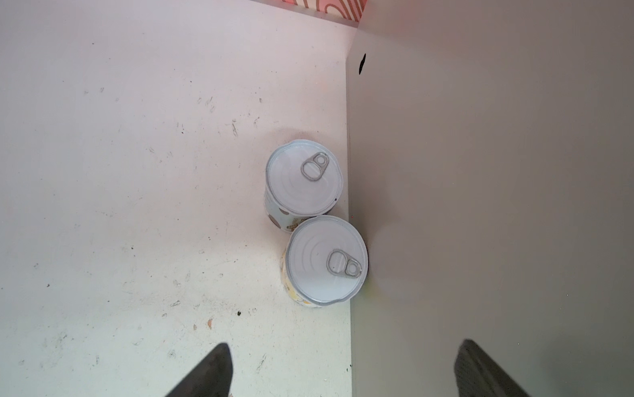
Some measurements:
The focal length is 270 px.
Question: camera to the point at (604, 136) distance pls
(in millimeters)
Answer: 74

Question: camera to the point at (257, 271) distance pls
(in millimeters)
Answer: 281

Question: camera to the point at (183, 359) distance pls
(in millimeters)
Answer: 244

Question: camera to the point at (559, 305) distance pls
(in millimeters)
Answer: 81

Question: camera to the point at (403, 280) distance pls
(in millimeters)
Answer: 182

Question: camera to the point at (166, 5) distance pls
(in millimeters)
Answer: 377

